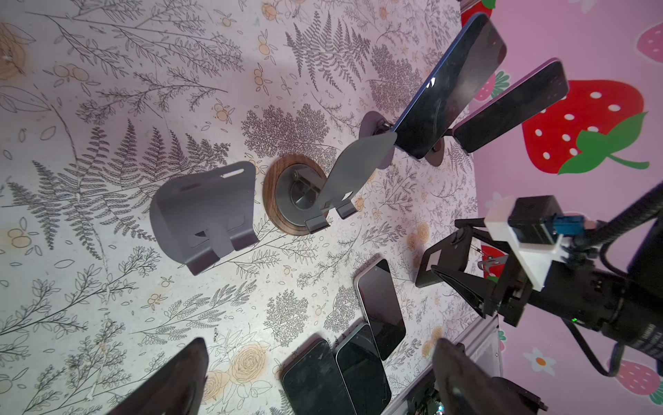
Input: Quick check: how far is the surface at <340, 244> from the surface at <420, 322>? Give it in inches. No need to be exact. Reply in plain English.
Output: The Euclidean distance from the surface at <340, 244> to the surface at <420, 322> measures 10in.
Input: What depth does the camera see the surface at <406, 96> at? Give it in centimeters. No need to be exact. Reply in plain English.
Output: The camera is separated from the surface at <406, 96> by 42cm.
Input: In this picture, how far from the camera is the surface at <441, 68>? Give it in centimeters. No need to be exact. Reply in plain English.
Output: The surface at <441, 68> lies at roughly 26cm from the camera.
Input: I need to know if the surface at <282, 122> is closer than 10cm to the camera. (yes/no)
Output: No.
